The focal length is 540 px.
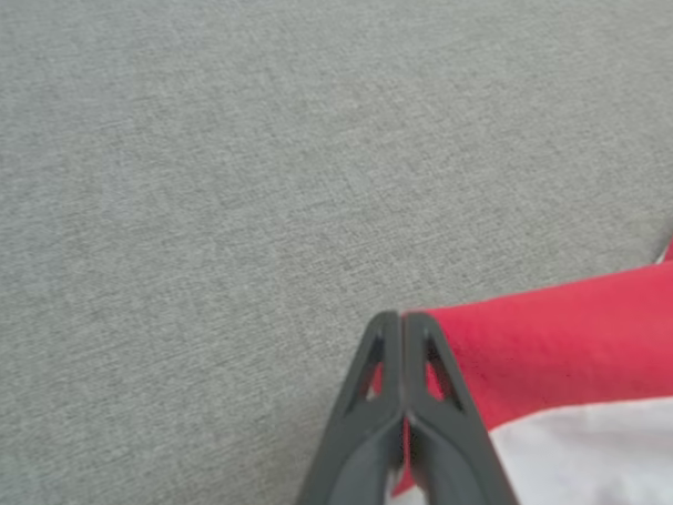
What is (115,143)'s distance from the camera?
198 millimetres

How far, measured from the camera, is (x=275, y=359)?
15.9cm

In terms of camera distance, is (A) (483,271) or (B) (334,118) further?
(B) (334,118)

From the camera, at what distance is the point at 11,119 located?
0.666 feet

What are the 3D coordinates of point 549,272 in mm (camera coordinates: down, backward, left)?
(7, -179, -74)

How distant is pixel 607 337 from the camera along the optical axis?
12.0 cm

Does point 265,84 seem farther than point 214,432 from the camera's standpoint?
Yes

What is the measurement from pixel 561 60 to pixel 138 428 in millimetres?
227

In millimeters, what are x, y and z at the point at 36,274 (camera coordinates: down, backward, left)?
(7, -170, 86)

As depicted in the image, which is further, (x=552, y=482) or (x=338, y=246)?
(x=338, y=246)

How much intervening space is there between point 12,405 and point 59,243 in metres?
0.050

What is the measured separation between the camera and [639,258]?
0.612 feet

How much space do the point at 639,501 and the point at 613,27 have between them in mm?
241

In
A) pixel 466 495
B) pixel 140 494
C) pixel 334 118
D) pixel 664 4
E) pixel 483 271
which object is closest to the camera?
pixel 466 495

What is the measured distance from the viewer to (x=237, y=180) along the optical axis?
19.1cm

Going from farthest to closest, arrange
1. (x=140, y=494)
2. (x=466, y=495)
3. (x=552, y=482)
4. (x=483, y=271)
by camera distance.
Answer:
1. (x=483, y=271)
2. (x=140, y=494)
3. (x=552, y=482)
4. (x=466, y=495)

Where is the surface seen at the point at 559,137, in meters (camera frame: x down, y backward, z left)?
(-0.048, -0.215, -0.092)

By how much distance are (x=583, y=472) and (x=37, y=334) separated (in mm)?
149

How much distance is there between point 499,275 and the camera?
0.177 metres

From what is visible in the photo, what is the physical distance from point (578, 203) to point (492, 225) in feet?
0.127

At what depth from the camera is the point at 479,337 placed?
0.124 meters

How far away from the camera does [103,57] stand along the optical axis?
22.2 cm

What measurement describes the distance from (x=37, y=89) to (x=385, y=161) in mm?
127
